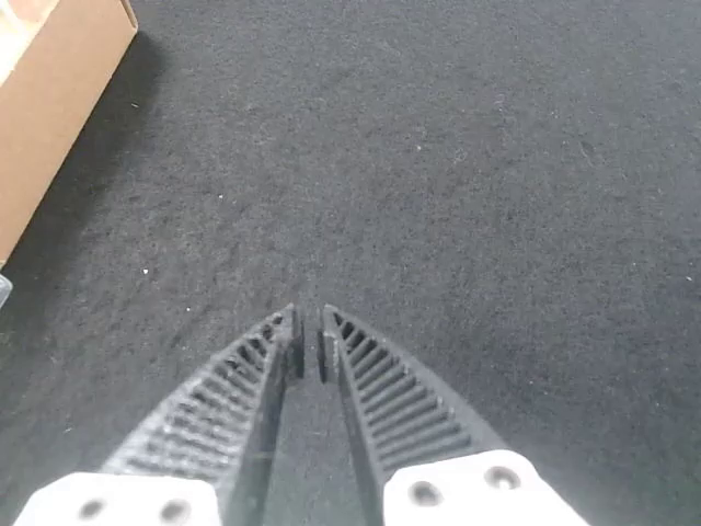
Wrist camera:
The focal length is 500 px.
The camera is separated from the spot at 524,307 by 19.1 centimetres.
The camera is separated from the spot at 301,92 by 24.3 centimetres.
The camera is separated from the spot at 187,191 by 22.1 centimetres.
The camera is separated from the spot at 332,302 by 19.4 centimetres.
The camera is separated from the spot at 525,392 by 17.7 centimetres.
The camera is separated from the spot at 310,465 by 17.1 centimetres.
